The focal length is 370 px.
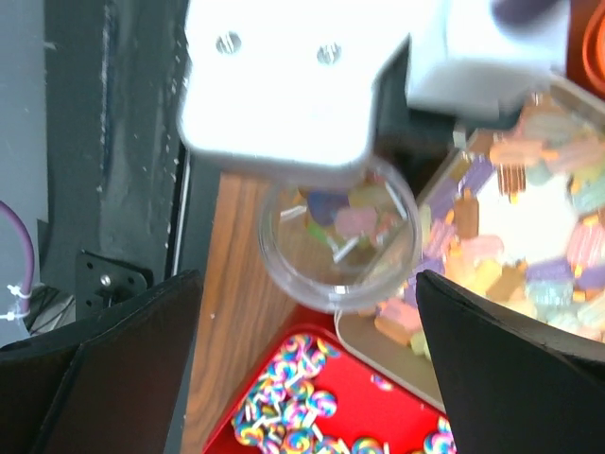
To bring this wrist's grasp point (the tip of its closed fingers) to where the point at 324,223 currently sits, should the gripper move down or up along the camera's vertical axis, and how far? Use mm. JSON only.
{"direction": "up", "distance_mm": 23}

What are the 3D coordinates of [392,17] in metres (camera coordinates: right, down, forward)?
(0.015, -0.040, 0.068)

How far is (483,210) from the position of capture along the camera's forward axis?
0.239 metres

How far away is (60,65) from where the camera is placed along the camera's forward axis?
267 mm

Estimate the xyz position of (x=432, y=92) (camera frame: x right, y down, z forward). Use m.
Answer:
(0.021, -0.024, 0.064)

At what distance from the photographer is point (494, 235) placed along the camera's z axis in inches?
9.56

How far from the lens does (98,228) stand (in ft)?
1.022

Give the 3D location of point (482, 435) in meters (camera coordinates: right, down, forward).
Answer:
(0.043, 0.051, 0.092)

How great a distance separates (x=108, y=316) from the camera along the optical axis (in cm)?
9.6

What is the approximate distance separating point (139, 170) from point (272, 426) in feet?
0.798

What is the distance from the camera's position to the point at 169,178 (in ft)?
0.932

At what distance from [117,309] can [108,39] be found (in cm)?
23.5

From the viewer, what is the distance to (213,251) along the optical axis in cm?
30.1

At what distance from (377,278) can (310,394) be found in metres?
0.199

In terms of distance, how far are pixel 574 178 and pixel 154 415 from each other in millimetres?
247

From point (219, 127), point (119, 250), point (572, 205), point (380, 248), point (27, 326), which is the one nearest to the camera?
point (219, 127)

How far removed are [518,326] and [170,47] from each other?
263mm

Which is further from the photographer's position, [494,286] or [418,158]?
[494,286]

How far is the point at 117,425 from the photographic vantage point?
3.45 inches

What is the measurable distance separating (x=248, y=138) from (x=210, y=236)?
25.4 cm

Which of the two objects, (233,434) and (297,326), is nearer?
(297,326)

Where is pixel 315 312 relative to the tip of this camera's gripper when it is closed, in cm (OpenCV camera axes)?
(0.5, 3.8, 11.2)

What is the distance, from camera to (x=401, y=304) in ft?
0.882

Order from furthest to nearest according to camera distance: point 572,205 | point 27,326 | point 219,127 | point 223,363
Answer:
1. point 27,326
2. point 223,363
3. point 572,205
4. point 219,127

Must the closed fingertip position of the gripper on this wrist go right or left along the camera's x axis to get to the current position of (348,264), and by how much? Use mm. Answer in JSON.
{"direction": "right", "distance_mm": 22}

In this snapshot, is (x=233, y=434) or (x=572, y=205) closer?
(x=572, y=205)

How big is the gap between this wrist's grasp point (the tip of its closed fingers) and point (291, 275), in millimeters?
16
